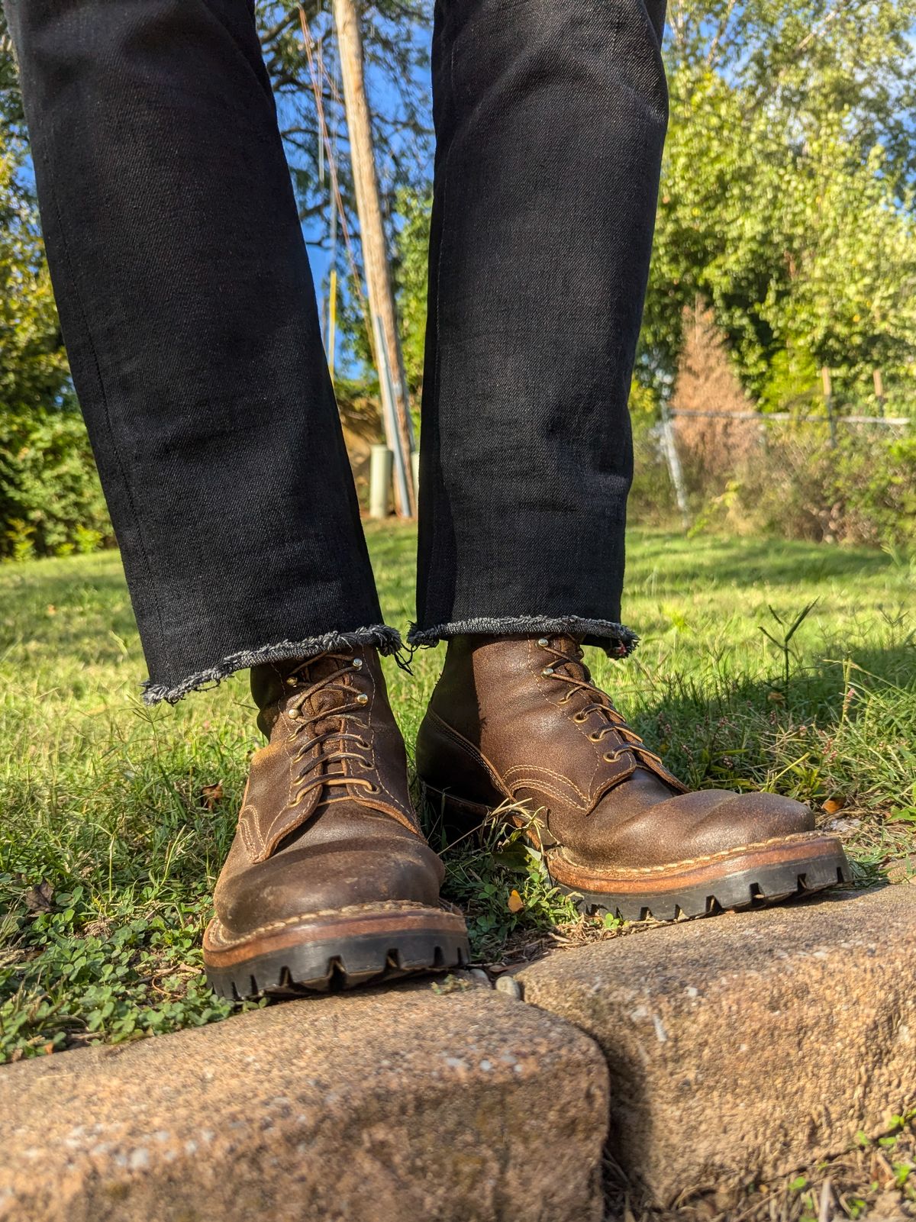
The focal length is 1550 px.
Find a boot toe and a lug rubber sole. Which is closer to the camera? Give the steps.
Boot toe: at (331, 882), depth ≈ 71.6 cm
Lug rubber sole: at (679, 878), depth ≈ 79.2 cm
Comparison: 71.6 < 79.2
Closer: boot toe
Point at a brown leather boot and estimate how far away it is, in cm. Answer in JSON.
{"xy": [604, 791], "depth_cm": 83.2}
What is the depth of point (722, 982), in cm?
70.7
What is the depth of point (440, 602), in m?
0.89
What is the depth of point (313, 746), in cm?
79.9
